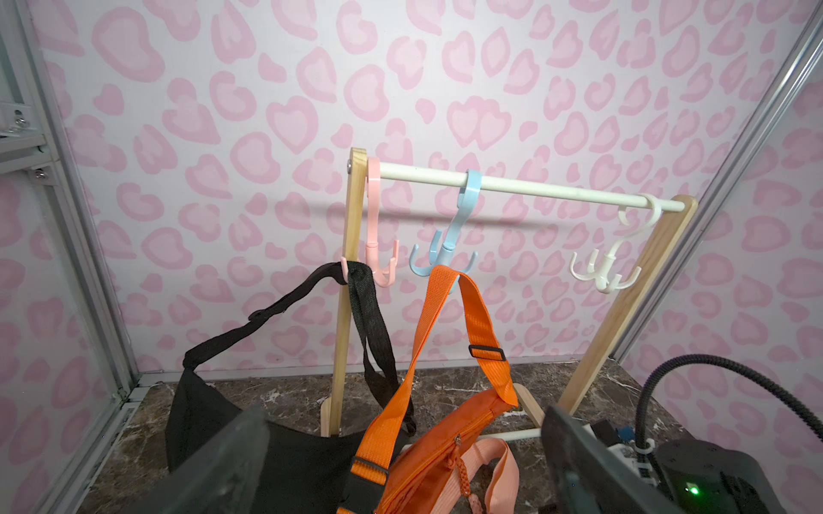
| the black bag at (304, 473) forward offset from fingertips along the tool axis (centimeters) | 15.0 |
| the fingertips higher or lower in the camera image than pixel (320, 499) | higher |
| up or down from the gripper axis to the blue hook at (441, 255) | down |
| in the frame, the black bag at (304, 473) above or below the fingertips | below |
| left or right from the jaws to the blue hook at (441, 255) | right |
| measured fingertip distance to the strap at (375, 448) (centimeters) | 25.7 |
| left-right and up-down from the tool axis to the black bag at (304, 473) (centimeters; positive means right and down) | [-12.5, 31.4] |
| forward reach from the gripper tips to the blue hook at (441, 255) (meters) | 0.233 |
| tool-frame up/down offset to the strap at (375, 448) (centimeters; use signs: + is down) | 22.3 |
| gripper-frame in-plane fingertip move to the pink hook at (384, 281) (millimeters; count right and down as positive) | [-18, 59] |
